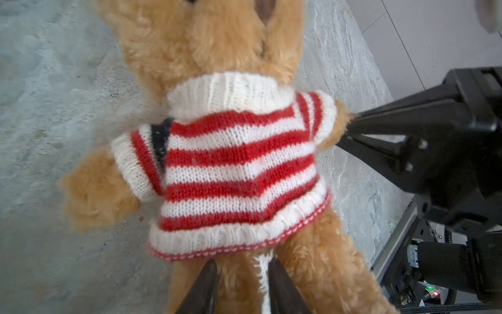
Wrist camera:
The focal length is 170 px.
The sleeve near <318, 108> lies to the gripper's right.
Lining my fingers up with the sweater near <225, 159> takes a sideways move of 0.007 metres left.
The vertical component of the sleeve near <318, 108>'s offset from the gripper axis, in the wrist image, is 0.064 metres up.
Relative to where the jaws point in the wrist view, the sweater is 0.053 metres up.
